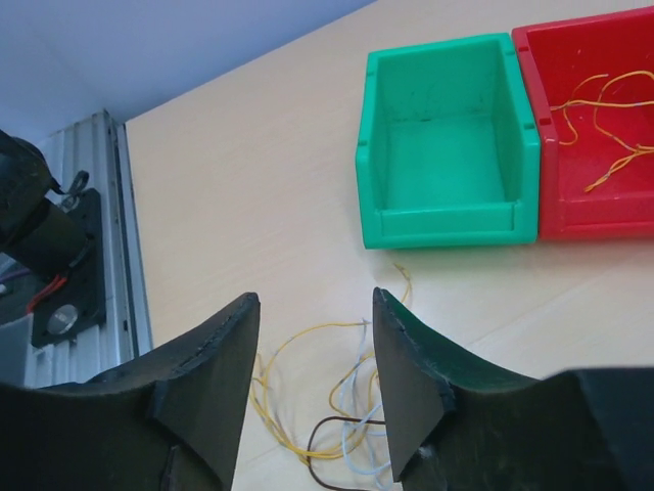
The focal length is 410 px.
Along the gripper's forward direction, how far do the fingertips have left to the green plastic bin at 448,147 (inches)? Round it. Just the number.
9
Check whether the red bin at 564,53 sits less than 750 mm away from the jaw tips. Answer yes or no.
Yes
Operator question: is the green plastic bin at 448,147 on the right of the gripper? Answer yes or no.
Yes
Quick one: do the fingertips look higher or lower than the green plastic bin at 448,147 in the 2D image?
Lower
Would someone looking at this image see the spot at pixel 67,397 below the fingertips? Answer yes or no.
Yes
